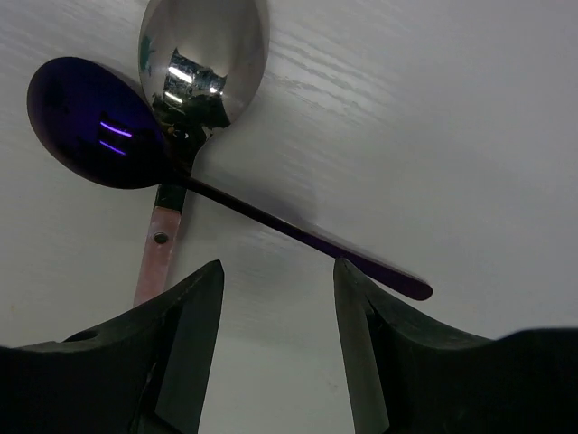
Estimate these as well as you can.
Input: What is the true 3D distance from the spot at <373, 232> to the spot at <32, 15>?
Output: 161 mm
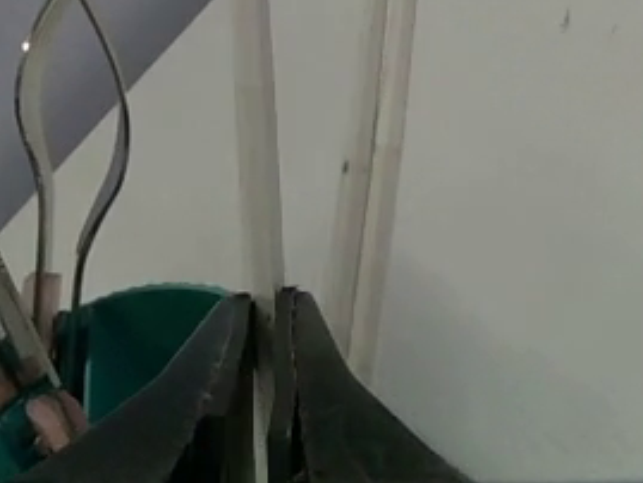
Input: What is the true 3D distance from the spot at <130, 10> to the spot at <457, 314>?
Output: 250 mm
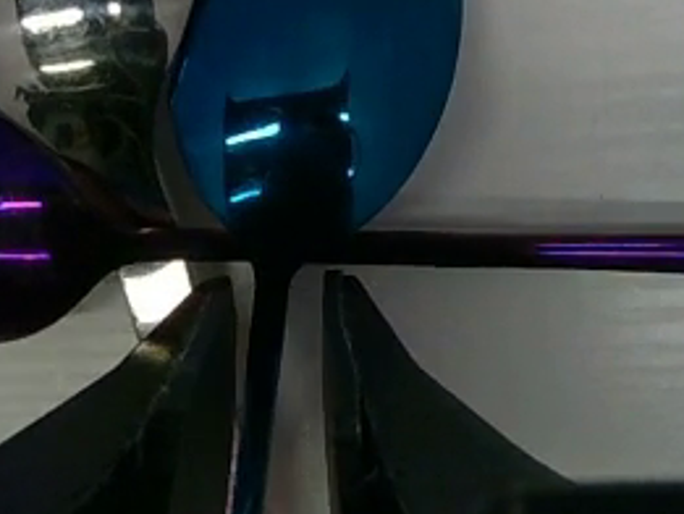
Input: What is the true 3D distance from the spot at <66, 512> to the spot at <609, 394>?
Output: 107 mm
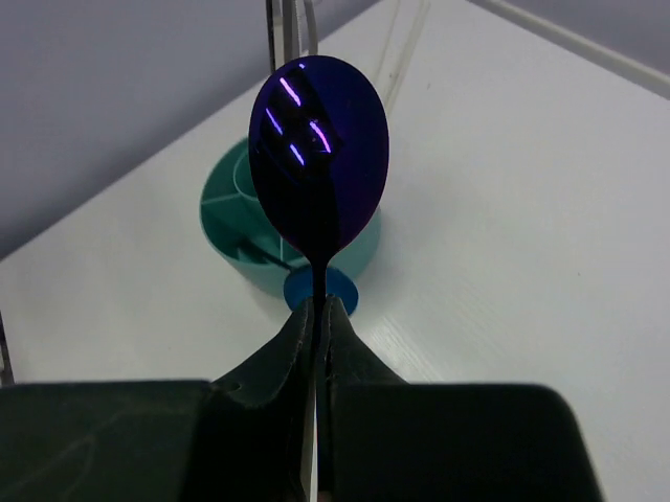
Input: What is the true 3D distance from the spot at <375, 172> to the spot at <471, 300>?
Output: 263 mm
